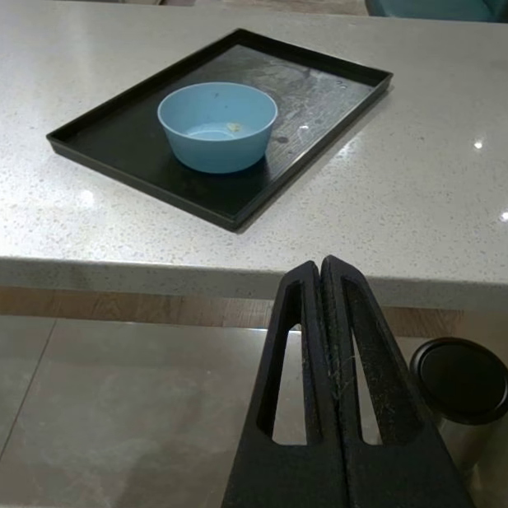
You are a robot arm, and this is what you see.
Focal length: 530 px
* **the black lid @ (461, 373) width across:** 200 mm
* **closer: the light-blue bowl or the black lid @ (461, 373):** the light-blue bowl
